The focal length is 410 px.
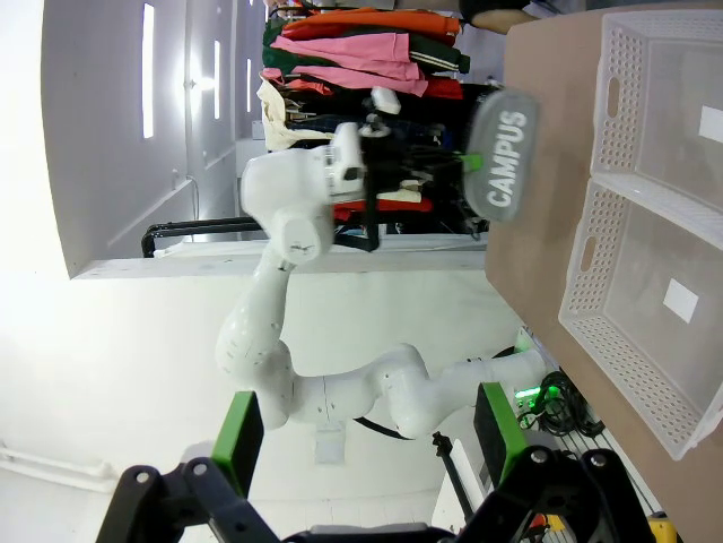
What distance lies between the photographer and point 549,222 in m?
0.680

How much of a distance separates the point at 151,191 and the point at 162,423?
5.409 feet

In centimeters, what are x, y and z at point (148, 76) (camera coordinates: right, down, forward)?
(-156.7, -147.8, 247.3)

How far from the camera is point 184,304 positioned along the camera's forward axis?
1.769m

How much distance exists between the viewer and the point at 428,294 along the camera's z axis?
1890mm

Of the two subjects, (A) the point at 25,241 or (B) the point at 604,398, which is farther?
(A) the point at 25,241

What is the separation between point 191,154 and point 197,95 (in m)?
0.674

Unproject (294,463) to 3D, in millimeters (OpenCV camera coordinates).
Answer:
(-408, 1098, 2264)

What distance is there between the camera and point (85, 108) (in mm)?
1685

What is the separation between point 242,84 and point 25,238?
13.937ft

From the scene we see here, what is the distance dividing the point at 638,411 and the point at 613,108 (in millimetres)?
361

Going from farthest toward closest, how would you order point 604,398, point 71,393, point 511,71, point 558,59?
point 71,393 > point 511,71 > point 558,59 > point 604,398

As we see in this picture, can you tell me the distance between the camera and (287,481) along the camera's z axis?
2333mm

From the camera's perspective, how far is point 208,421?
2039 millimetres

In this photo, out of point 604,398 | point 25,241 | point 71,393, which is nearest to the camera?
point 604,398

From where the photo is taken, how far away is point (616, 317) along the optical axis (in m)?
0.509

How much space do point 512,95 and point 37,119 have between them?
1856 millimetres

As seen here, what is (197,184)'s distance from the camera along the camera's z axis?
145.53 inches

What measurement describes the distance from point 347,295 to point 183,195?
2.286 metres

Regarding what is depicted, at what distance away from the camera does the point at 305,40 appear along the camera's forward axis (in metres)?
1.549

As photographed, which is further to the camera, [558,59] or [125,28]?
[125,28]

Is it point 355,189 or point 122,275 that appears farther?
point 122,275

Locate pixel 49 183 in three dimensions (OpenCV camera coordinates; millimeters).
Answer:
(-1414, -427, 1438)
